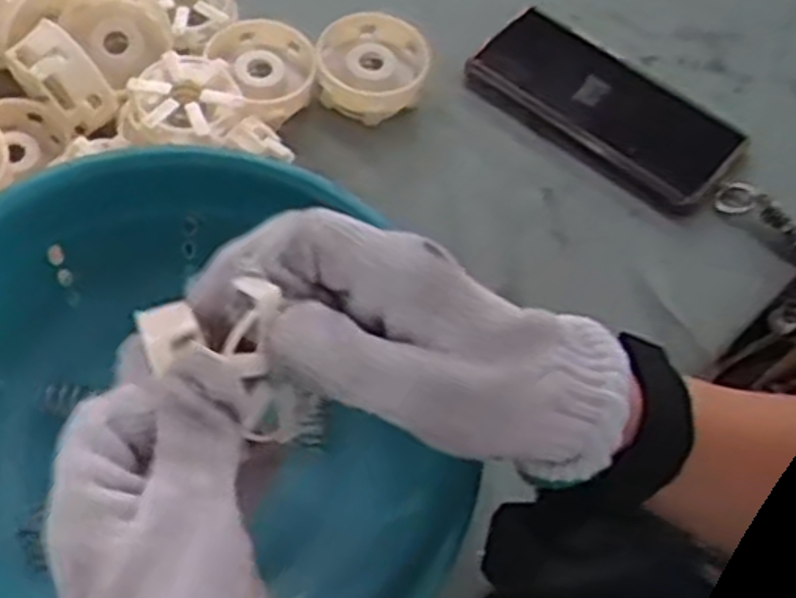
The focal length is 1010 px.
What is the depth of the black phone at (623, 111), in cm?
62.8
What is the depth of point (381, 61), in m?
0.620
